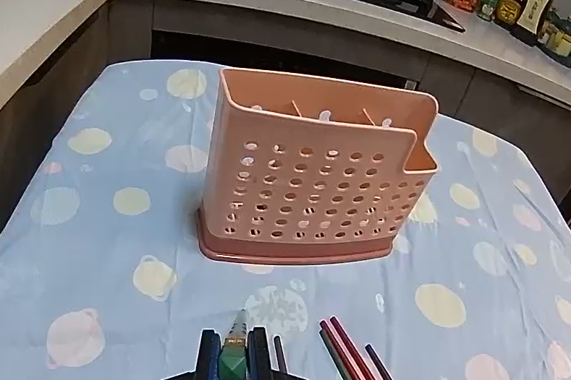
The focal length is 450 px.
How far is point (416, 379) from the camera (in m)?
0.32
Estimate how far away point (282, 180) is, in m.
0.32
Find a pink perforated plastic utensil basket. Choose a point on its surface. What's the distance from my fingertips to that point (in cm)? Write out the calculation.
Where the fingertips would meet: pixel (231, 341), depth ≈ 13.1 cm
Pink perforated plastic utensil basket: pixel (318, 170), depth ≈ 30.8 cm
Forward = object depth − fingertip depth = 30.8 − 13.1 = 17.7 cm
Right of the fingertips ≈ 6.0 cm
Down from the fingertips ≈ -7.4 cm
Total distance = √(forward² + right² + down²) = √(17.7² + 6.0² + (-7.4)²) = 20.1 cm
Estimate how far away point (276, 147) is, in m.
0.29
